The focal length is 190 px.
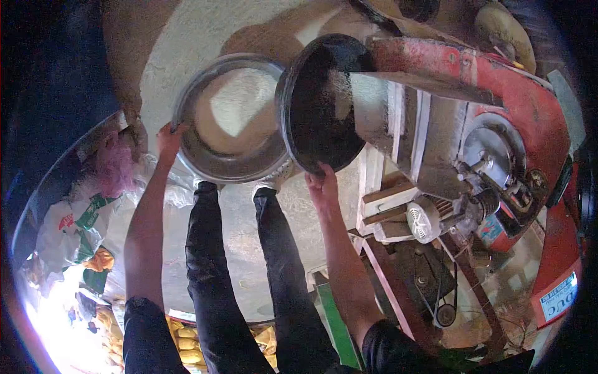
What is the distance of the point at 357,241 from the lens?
134.7 centimetres

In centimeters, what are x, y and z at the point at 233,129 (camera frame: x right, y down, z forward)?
(-22.4, -20.8, 59.0)

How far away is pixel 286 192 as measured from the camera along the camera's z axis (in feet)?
3.136

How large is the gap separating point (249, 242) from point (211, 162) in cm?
67.1

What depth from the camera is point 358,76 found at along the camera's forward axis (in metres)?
0.414

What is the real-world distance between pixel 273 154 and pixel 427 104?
563 millimetres

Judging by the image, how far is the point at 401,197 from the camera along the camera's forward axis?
0.988 meters

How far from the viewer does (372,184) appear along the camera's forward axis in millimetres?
950

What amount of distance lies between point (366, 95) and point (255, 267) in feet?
4.405

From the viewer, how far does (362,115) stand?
1.535 ft

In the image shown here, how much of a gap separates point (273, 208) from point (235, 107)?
0.380 metres

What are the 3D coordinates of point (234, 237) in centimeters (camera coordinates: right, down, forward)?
(-39.6, 28.0, 107.8)

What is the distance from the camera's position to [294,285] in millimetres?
468

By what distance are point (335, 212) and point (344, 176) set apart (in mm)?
527

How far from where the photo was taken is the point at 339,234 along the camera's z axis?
42.8 cm

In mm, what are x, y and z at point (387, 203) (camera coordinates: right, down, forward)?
(488, 65, 991)

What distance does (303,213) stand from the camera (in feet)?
3.509
